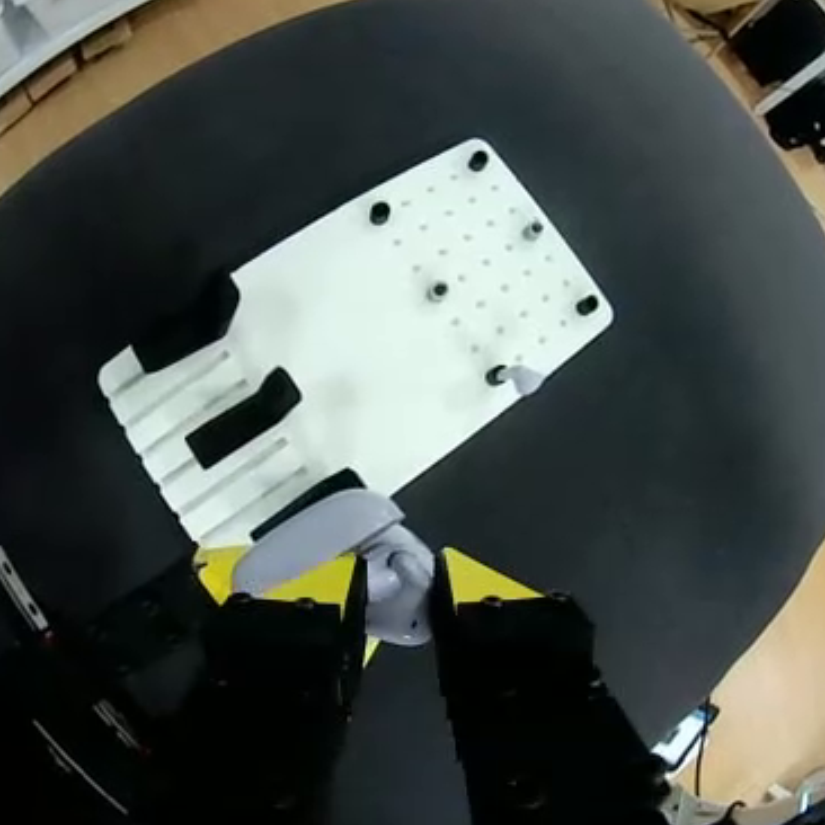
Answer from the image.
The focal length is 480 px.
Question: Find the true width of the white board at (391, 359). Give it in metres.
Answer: 0.156 metres

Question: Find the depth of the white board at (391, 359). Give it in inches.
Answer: 10.7 inches

